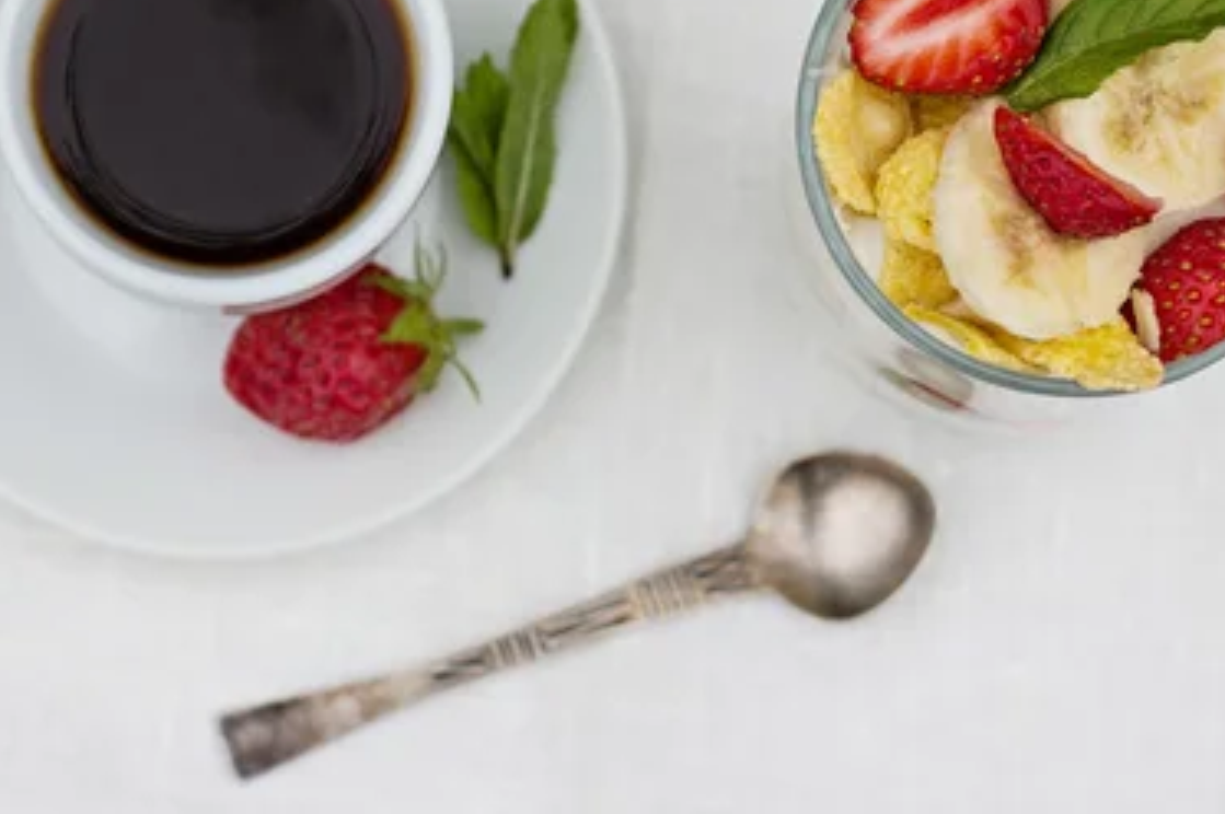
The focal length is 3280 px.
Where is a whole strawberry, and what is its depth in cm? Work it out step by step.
Position in the image: (346, 352)
Edge pixels: (231, 395), (481, 323)
Apparent span = √((481 - 231)² + (395 - 323)²) = 260 px
Actual span ≈ 4.5 cm
Depth = focal length · actual span / apparent span = 3280 · 4.5 / 260 = 56.8 cm
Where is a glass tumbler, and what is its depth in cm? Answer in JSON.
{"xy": [832, 234], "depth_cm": 53.8}
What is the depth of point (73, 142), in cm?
55.8
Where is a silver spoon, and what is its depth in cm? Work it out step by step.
Position in the image: (783, 553)
Edge pixels: (231, 749), (934, 500)
Apparent span = √((934 - 231)² + (749 - 500)²) = 746 px
Actual span ≈ 13.6 cm
Depth = focal length · actual span / apparent span = 3280 · 13.6 / 746 = 59.8 cm
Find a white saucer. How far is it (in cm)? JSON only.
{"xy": [113, 356], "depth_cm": 58.7}
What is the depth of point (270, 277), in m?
0.540
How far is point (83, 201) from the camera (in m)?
0.556
